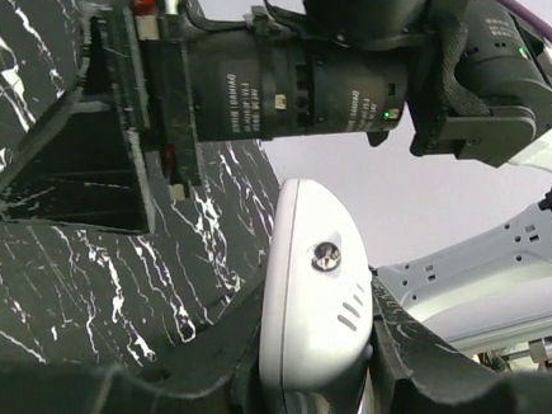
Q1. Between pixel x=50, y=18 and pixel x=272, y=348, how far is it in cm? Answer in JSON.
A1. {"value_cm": 43.7}

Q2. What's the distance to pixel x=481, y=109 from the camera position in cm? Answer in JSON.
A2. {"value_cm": 23.3}

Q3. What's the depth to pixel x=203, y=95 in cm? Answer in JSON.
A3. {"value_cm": 23.2}

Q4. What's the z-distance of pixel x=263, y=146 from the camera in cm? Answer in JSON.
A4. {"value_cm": 79.6}

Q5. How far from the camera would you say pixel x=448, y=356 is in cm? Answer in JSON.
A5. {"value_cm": 8.1}

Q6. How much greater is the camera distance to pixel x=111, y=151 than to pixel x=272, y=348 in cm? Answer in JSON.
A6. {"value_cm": 14.8}

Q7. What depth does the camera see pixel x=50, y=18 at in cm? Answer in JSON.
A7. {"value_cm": 43.2}

